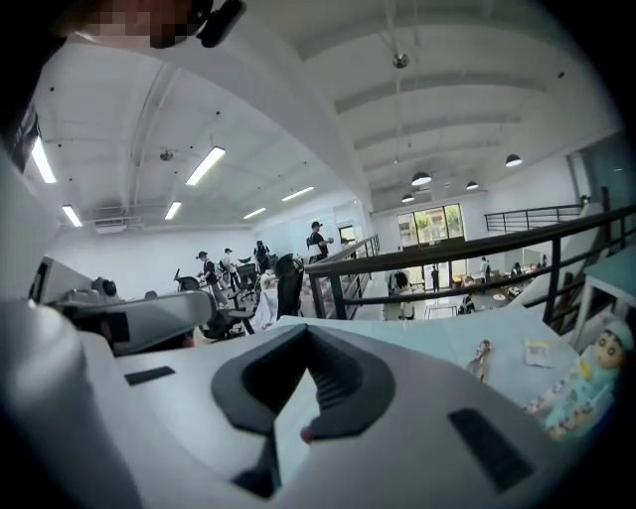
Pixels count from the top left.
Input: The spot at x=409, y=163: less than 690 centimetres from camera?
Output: yes
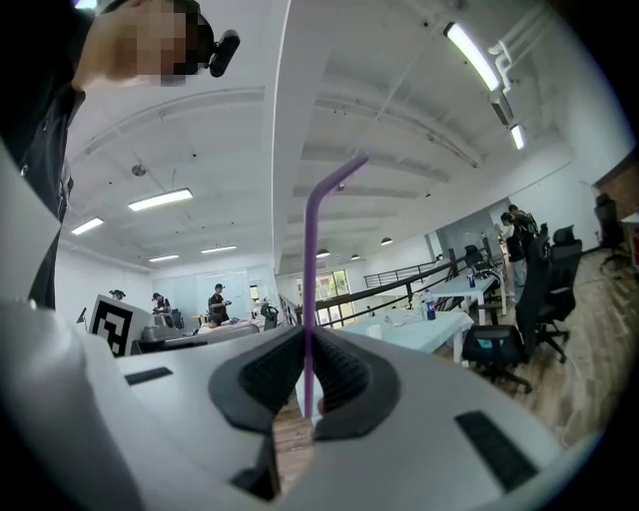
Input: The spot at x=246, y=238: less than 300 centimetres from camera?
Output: no
